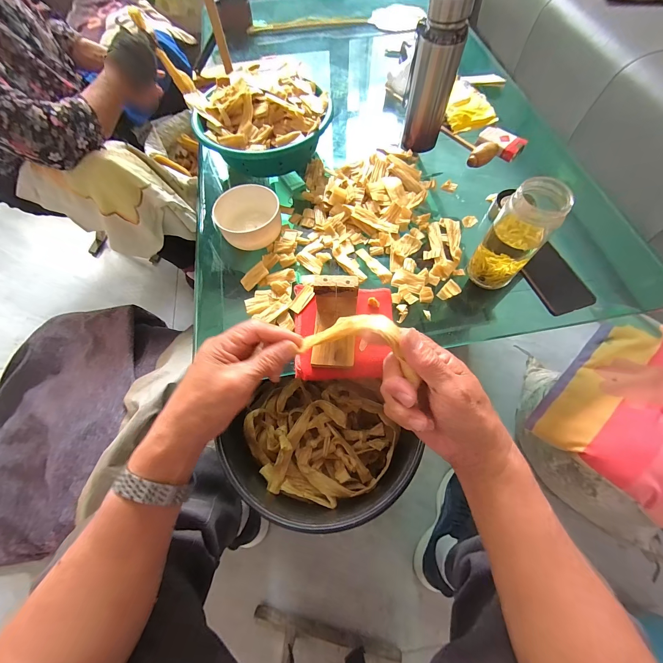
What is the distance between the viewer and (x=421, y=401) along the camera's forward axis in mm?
253

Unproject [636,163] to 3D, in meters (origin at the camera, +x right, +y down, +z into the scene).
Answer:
(0.743, -0.410, 0.697)

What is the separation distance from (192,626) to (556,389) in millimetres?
619

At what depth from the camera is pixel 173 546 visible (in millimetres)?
312

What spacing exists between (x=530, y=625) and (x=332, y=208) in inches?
22.19

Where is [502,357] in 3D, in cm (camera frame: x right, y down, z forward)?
(51.2, 7.8, 85.8)

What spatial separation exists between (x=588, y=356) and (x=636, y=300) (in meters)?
0.147

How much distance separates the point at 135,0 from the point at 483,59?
54.44 inches

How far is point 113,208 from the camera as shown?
2.065 feet

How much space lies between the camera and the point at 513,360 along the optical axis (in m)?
0.846

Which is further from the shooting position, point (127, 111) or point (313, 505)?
point (127, 111)

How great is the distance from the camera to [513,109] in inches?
26.36

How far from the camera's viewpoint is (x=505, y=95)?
0.676 m

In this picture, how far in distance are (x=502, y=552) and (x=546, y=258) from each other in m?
0.450

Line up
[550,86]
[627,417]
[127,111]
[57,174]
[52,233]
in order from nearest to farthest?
[627,417] → [57,174] → [127,111] → [550,86] → [52,233]

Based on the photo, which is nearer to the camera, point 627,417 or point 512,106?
point 627,417

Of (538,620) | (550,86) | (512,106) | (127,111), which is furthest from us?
(550,86)

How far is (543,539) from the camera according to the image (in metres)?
0.222

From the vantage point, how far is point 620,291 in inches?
22.12

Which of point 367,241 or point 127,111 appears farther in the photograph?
point 127,111

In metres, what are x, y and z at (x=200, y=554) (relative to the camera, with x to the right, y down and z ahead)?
(-0.151, 0.257, 0.329)

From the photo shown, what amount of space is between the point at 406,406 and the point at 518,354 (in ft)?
2.587

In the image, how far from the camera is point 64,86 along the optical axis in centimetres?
63.7
